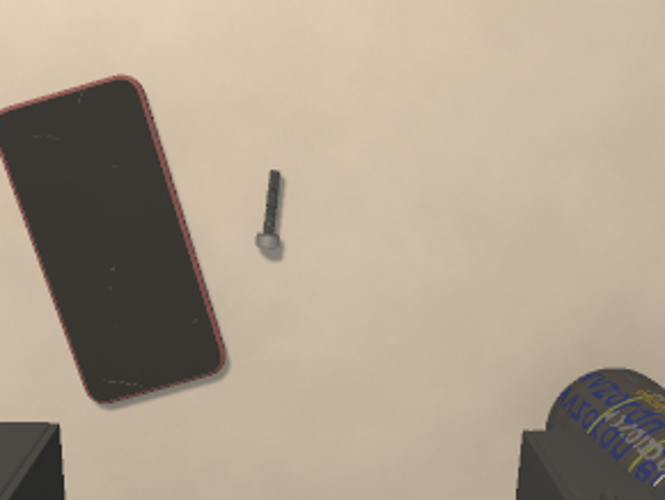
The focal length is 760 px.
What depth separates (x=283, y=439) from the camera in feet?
1.27

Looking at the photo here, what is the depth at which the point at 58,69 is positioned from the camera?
1.136 ft

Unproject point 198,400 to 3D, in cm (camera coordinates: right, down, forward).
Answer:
(-6.9, 7.7, 38.0)

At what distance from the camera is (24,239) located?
1.176 ft

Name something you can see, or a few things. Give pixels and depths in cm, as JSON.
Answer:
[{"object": "bolt", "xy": [271, 214], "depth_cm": 35.9}, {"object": "phone", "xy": [111, 237], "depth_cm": 35.4}]

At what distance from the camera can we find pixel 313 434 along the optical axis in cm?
38.9

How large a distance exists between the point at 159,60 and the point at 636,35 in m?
0.22

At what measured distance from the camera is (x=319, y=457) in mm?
392

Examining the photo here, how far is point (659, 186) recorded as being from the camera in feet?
1.25

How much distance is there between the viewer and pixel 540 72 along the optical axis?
366 millimetres

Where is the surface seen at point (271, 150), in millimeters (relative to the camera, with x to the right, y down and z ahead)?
(-29, -47, 362)

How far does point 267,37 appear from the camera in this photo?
1.156ft
